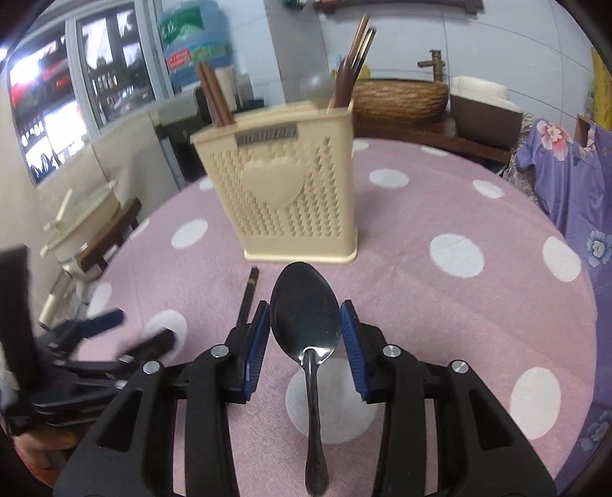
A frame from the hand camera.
range delta the spot at pixel (172, 67) minus the cream perforated utensil holder seen at (283, 195): 395mm
range delta the spot at pixel (429, 157) minus the shiny metal spoon seen at (306, 325): 309mm
range delta the spot at pixel (378, 226) minus the spot at pixel (211, 170): 87mm
range delta the spot at pixel (175, 167) minus the spot at pixel (202, 236): 628mm
Euclidean distance the cream perforated utensil holder seen at (283, 195) to the shiny metal spoon seen at (306, 325): 127mm
distance camera to the spot at pixel (486, 247): 224mm
